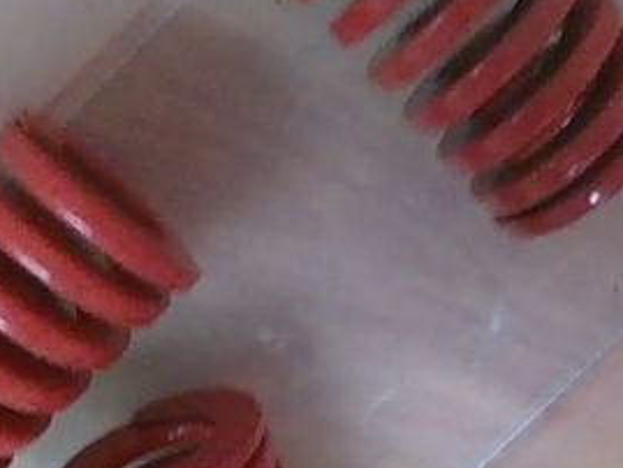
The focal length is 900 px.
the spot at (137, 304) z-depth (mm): 106
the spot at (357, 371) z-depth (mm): 142
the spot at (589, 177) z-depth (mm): 111
